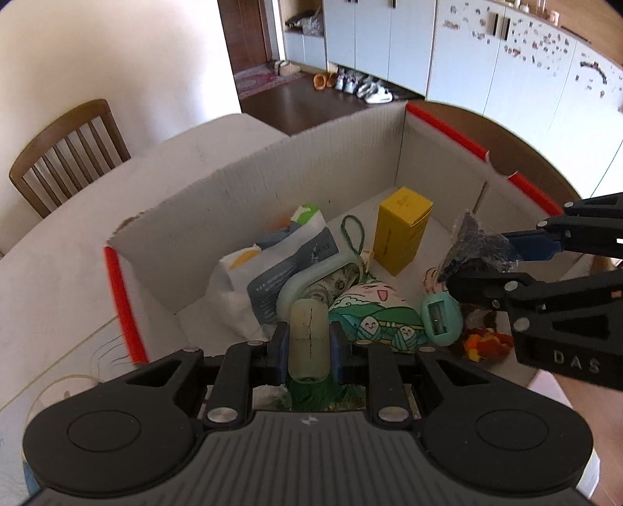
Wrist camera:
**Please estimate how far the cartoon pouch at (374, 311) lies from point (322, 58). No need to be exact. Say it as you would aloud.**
two hundred sixty-three centimetres

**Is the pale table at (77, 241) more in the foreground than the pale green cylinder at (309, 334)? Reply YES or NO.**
NO

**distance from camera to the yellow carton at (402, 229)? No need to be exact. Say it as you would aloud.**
twenty-one centimetres

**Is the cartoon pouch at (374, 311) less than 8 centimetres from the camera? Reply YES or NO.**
NO

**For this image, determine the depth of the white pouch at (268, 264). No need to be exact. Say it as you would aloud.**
twenty centimetres

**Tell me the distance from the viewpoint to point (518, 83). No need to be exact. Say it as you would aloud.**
one hundred four centimetres

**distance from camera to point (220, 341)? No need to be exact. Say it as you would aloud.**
twenty-four centimetres

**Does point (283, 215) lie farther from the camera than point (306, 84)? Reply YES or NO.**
NO

